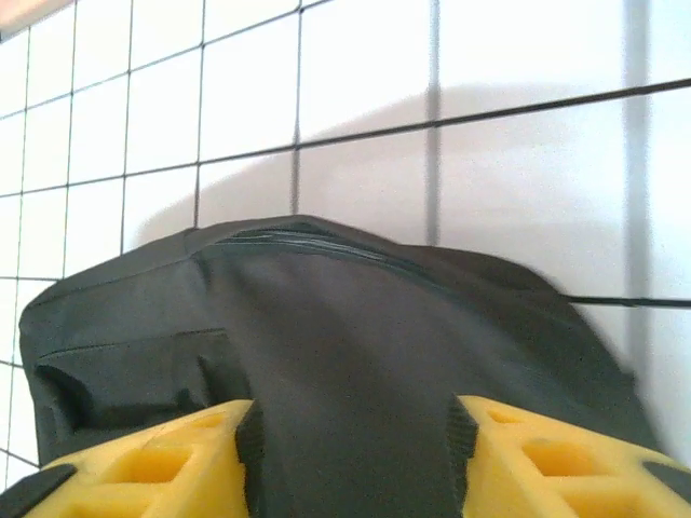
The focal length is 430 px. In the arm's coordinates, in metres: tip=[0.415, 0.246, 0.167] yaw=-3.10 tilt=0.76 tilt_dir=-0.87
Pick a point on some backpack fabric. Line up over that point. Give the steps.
Backpack fabric: pixel (351, 331)
Spot straight below the gripper: (468, 368)
Error right in the image ≈ -0.049 m
Error up in the image ≈ 0.015 m
Image right, in the arm's axes = (cos(yaw), sin(yaw)) = (cos(-3.10), sin(-3.10)) = (-0.999, -0.042)
Image up, in the arm's axes = (-sin(yaw), cos(yaw)) = (0.042, -0.999)
Move = error right · image right + error up · image up = -0.049 · (-0.999, -0.042) + 0.015 · (0.042, -0.999) = (0.050, -0.013) m
Target = tip + move = (0.415, 0.246) + (0.050, -0.013) = (0.465, 0.233) m
Length of the move = √(0.050² + (-0.013)²) = 0.052 m
Lined up before moving (within 0.02 m)? 0.052 ≥ 0.02, so no
